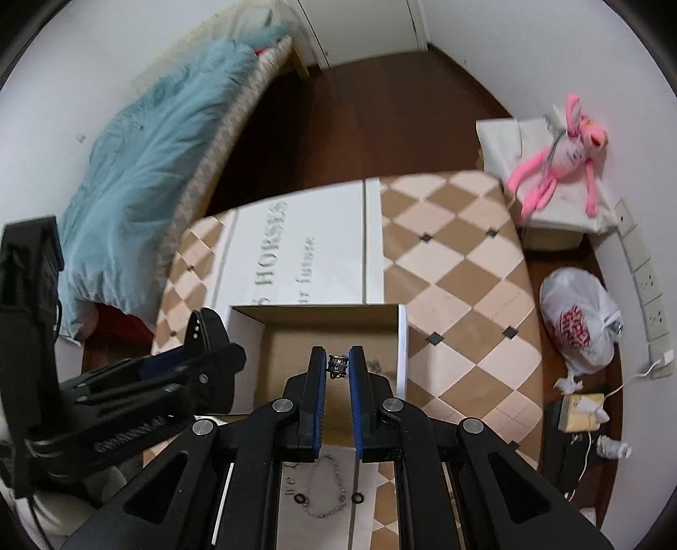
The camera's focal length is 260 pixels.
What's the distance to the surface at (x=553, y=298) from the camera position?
The camera is 19.5 in from the surface at (x=553, y=298).
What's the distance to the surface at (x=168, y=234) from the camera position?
The camera is 19.4 in from the surface at (x=168, y=234).
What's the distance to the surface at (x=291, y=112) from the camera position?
The camera is 54.8 in from the surface at (x=291, y=112).
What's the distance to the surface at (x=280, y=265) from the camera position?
The camera is 13.6 in from the surface at (x=280, y=265).
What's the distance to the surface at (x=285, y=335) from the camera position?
The camera is 11.8 in from the surface at (x=285, y=335).
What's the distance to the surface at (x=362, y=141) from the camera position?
The camera is 41.7 in from the surface at (x=362, y=141).
